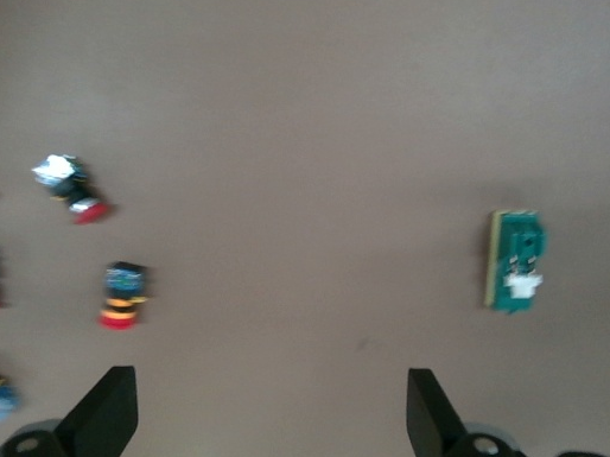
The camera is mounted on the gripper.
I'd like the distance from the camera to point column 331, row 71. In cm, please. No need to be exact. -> About 53 centimeters.
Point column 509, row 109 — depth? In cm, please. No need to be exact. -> About 55 centimeters.
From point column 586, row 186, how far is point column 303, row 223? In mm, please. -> About 358 millimeters.
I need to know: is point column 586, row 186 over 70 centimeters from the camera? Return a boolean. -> False
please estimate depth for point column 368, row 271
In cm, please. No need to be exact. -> About 57 centimeters.
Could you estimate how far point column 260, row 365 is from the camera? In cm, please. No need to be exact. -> About 59 centimeters.
